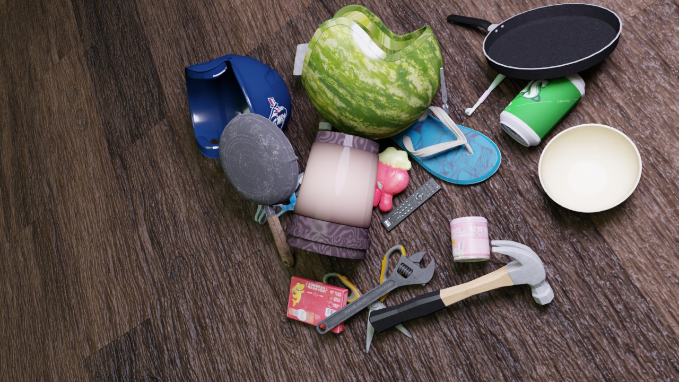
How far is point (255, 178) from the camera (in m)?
1.00
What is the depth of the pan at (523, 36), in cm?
92.1
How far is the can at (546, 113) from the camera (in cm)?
88.0
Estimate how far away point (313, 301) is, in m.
1.01
